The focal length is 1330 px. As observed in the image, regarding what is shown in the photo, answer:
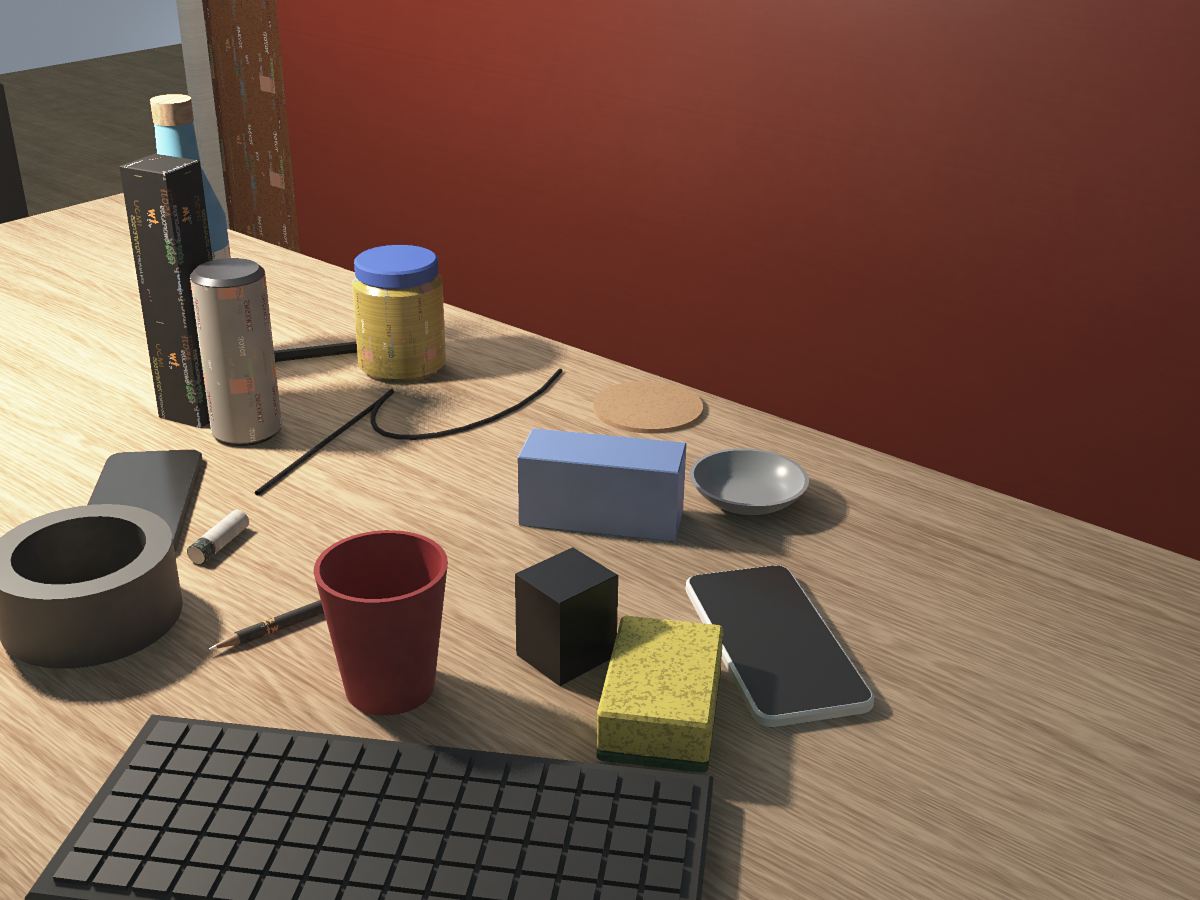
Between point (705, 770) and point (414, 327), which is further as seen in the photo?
point (414, 327)

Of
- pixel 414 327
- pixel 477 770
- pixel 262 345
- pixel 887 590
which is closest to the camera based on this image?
pixel 477 770

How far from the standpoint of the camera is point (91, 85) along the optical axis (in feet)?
16.498

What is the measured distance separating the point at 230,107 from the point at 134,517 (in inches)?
86.97

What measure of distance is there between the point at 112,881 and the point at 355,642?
16.6 cm

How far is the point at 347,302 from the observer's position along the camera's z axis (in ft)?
4.175

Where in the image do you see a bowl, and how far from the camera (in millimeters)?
(749, 480), 966 millimeters

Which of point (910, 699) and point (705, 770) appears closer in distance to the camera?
point (705, 770)

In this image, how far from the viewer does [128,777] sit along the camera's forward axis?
662mm

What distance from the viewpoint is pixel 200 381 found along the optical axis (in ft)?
3.354

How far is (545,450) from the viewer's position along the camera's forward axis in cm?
89.7

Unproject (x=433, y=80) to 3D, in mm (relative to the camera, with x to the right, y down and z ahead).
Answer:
(-193, -428, 1542)

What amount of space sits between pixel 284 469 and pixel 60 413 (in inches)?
8.62

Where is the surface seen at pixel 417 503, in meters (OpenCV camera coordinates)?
(-0.129, 0.038, 0.938)

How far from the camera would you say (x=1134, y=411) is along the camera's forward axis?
1149 mm

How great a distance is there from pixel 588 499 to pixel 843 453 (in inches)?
9.04

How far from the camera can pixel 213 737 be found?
690 millimetres

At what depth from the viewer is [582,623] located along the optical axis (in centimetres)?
75.1

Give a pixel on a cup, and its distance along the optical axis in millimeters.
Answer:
(387, 629), 697 millimeters
